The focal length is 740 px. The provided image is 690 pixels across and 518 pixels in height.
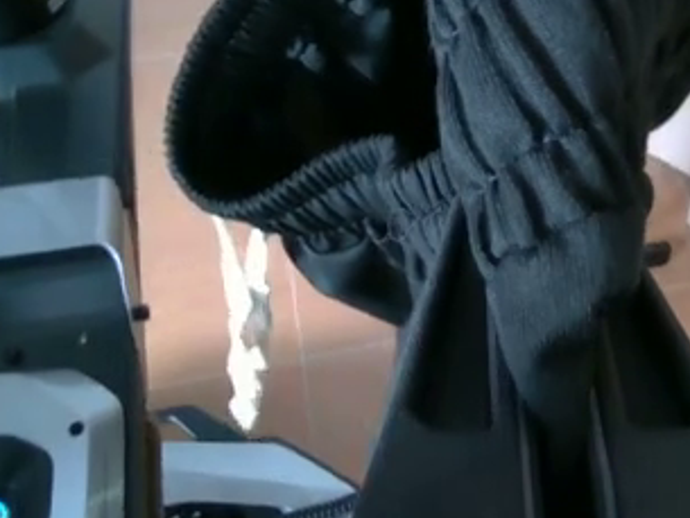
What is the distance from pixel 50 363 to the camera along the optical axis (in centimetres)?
42.3

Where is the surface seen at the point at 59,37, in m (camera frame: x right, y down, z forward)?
(-0.182, -0.145, 0.507)

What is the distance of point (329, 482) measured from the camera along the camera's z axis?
0.898m

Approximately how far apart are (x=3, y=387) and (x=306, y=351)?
0.824 meters

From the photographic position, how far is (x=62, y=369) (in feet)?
1.382

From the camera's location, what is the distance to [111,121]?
486mm

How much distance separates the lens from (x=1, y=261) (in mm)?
431

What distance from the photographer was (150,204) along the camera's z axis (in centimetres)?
139.8

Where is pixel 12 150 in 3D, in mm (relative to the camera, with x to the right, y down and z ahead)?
(-194, -66, 472)

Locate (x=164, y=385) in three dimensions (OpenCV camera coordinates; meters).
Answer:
(-0.275, 0.198, 1.218)

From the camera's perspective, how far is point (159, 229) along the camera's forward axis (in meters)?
1.367

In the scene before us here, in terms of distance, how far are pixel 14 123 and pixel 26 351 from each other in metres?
0.148

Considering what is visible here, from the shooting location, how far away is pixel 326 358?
1208mm

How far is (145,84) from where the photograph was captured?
155.2cm

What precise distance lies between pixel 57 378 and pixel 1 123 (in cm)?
17.2
